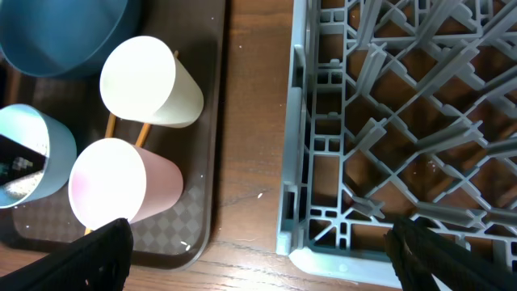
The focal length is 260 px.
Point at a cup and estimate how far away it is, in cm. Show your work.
Pixel: (126, 181)
Opposite edges: (117, 139), (131, 222)
Apparent span = √((131 − 117)² + (222 − 139)²) = 84 px
Actual span ≈ 6.9 cm
Depth = focal length × actual span / apparent span = 260 × 6.9 / 84 = 21.4 cm
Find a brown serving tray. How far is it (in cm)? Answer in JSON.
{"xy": [40, 225], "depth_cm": 32.6}
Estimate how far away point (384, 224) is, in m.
0.226
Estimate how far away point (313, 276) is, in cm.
24.5
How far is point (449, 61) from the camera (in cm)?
18.0
